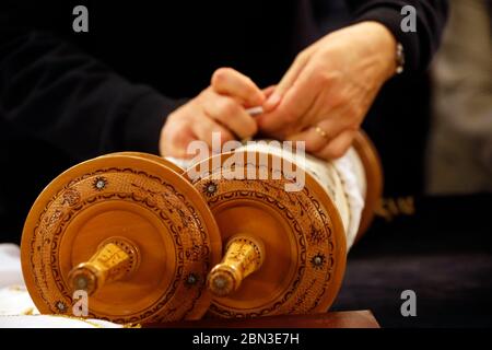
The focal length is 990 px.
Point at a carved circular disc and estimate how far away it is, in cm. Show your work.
Location: (132, 219)
Endpoints: (25, 225), (220, 254)
Size in the image = sqrt((220 - 25)^2 + (254 - 225)^2) = 197 px
True size ≈ 17.3 cm
Distance = focal length * true size / size in the image = 990 * 17.3 / 197 = 86.9 cm
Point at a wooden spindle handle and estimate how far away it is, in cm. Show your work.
Location: (105, 265)
Endpoints: (71, 287), (136, 246)
Size in the image = sqrt((136 - 71)^2 + (287 - 246)^2) = 77 px
True size ≈ 6.4 cm
Distance = focal length * true size / size in the image = 990 * 6.4 / 77 = 82.3 cm
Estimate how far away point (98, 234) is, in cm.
87.4
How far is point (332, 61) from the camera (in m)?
1.108
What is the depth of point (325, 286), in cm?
91.7
